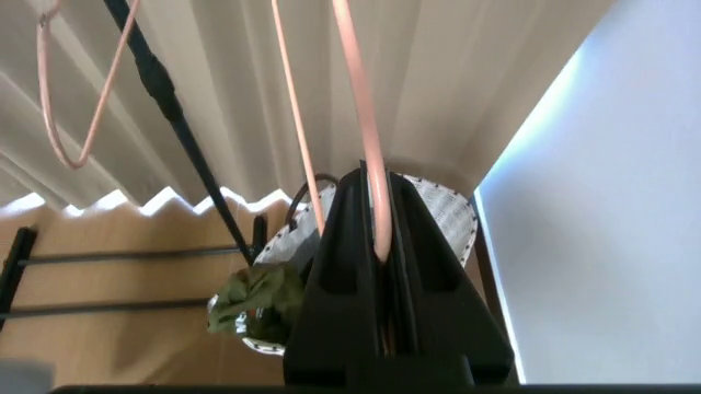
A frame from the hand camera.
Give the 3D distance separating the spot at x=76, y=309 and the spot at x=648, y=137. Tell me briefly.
The distance is about 142.2 cm.
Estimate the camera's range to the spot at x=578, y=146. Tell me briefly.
I'd estimate 75.0 cm.
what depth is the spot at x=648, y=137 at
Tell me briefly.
I'd say 61.3 cm.
